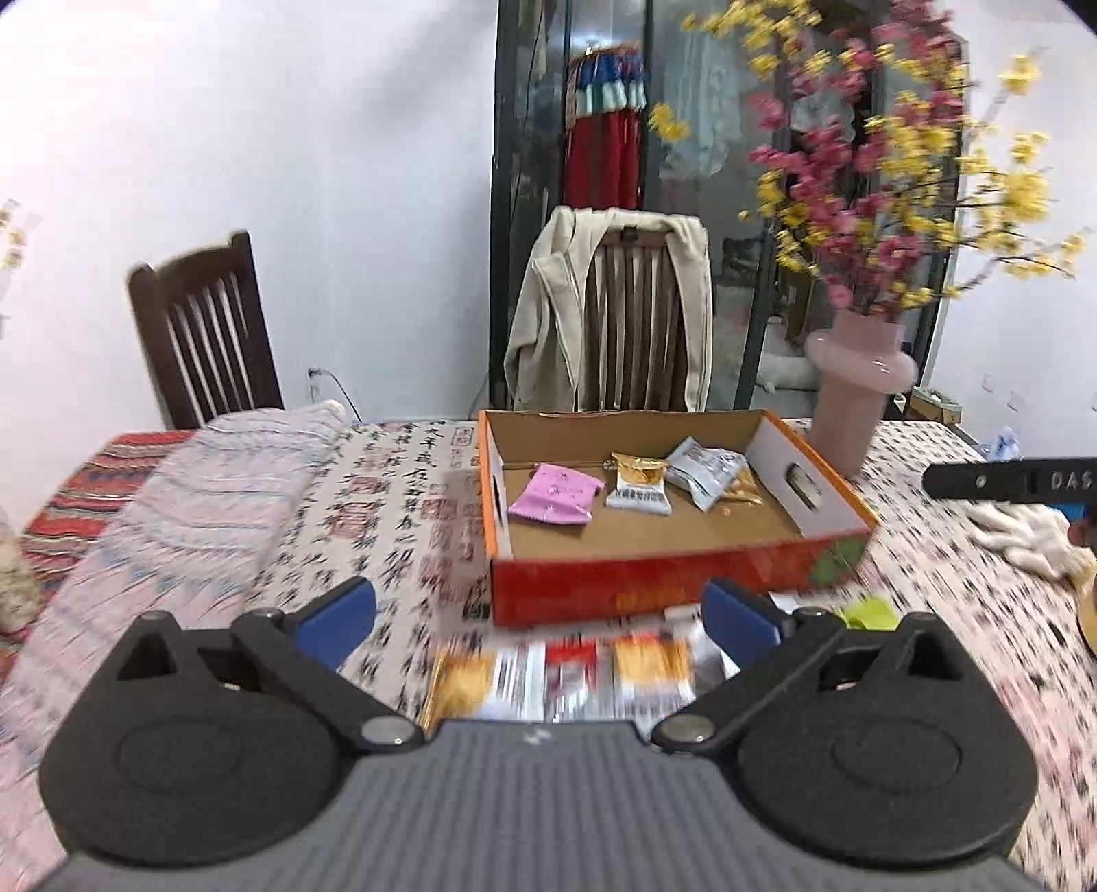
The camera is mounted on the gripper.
Prompt: Tell me how far into the scene the folded blanket seen at (186, 495) sits, measured from the camera.
1. 43.8 centimeters 2. 186.4 centimeters 3. 71.0 centimeters 4. 115.1 centimeters
Response: 1. 43.8 centimeters

Prompt: Any idea how wide the pink packet seen at (556, 495) is?
1. 6.4 centimeters 2. 12.1 centimeters
Response: 1. 6.4 centimeters

Prompt: Which is farther away in this picture, the open orange cardboard box seen at (583, 591) or the pink packet seen at (556, 495)?
1. the open orange cardboard box 2. the pink packet
Response: 2. the pink packet

Prompt: So how far away from us is the gold-and-white packet seen at (640, 484) in this picture?
1. 49.6 centimeters 2. 14.8 centimeters 3. 90.9 centimeters 4. 27.1 centimeters
Response: 1. 49.6 centimeters

Prompt: How much is the distance from the pink vase seen at (858, 392) to the open orange cardboard box seen at (583, 591)?
1. 21.7 centimeters 2. 41.1 centimeters 3. 11.5 centimeters
Response: 2. 41.1 centimeters

